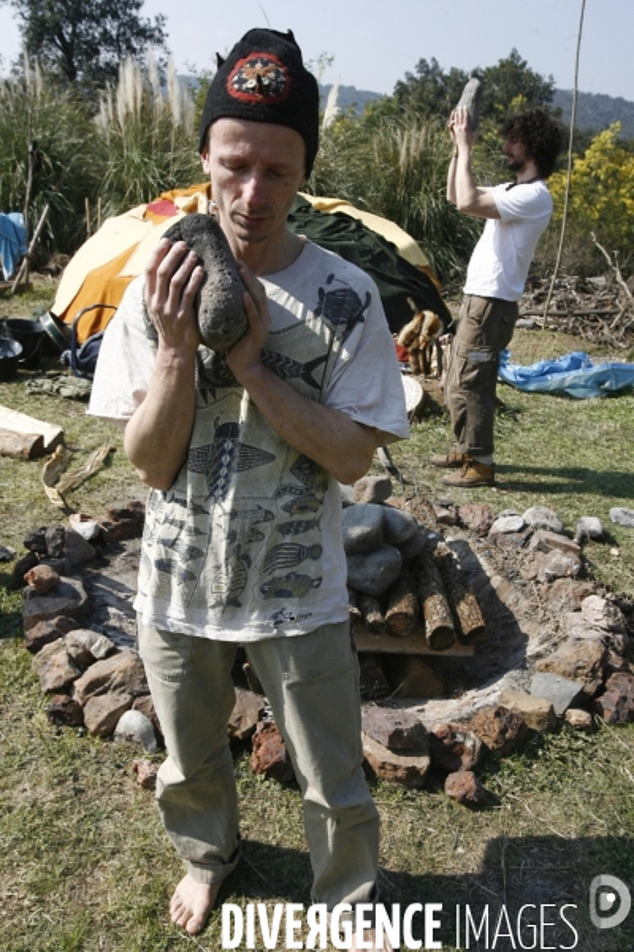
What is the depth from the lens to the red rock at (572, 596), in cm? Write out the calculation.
Opposite edges: (544, 599), (595, 589)
Actual size parallel to the image plane ~ 23.7 cm
Apparent size = sqrt((595 - 544)**2 + (599 - 589)**2) = 52 px
Focal length ~ 870 px
Distance = focal length * actual size / apparent size = 870 * 23.7 / 52 = 396.5 cm
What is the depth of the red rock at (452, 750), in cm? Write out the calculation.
Opposite edges: (429, 747), (482, 747)
Actual size parallel to the image plane ~ 18.5 cm
Apparent size = 482 - 429 = 53 px
Distance = focal length * actual size / apparent size = 870 * 18.5 / 53 = 303.7 cm
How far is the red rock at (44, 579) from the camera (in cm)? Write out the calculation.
Opposite edges: (24, 579), (60, 579)
Actual size parallel to the image plane ~ 15.8 cm
Apparent size = 60 - 24 = 36 px
Distance = focal length * actual size / apparent size = 870 * 15.8 / 36 = 381.8 cm
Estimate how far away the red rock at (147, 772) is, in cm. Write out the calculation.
Opposite edges: (145, 758), (145, 790)
Actual size parallel to the image plane ~ 10.6 cm
Apparent size = 790 - 758 = 32 px
Distance = focal length * actual size / apparent size = 870 * 10.6 / 32 = 288.2 cm
